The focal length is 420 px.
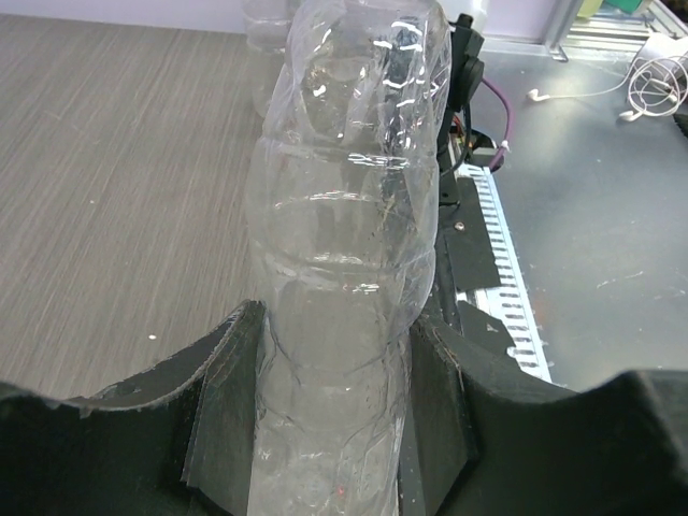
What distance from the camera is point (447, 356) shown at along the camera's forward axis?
92 millimetres

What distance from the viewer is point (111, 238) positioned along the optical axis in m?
0.388

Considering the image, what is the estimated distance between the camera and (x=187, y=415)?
6.5 cm

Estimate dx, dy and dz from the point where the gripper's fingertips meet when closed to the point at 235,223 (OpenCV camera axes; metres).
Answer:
(-0.102, -0.054, 0.260)

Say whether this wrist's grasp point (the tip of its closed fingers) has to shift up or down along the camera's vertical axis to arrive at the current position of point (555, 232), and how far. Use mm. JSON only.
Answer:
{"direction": "up", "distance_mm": 47}

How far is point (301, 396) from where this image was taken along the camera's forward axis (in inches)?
4.61

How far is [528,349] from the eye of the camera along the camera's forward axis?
347 mm

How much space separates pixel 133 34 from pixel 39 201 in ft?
1.138

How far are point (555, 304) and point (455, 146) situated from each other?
0.226 m

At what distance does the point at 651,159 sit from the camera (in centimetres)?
51.5

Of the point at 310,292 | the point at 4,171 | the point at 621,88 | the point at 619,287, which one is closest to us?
the point at 310,292

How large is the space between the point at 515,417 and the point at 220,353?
66mm

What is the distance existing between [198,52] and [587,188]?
54.6 cm

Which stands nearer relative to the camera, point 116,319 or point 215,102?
point 116,319

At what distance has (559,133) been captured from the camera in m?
0.536

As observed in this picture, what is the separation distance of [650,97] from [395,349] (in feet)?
2.228

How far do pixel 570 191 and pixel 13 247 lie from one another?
562 millimetres

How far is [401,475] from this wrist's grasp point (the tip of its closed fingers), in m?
0.189

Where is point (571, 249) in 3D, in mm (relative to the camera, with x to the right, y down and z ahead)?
(225, -10, 417)

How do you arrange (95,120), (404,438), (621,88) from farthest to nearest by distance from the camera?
1. (621,88)
2. (95,120)
3. (404,438)

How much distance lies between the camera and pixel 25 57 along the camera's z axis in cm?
56.0

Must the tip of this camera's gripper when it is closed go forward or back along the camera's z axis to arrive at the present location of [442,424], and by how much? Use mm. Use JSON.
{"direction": "back", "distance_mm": 66}

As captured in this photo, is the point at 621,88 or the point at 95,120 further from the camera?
the point at 621,88

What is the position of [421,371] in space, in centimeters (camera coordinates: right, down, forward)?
(1.9, 2.7, 10.4)

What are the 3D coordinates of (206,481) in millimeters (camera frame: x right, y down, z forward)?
(-24, 39, 74)

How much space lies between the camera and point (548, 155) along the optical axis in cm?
50.7

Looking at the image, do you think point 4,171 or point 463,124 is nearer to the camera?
point 4,171
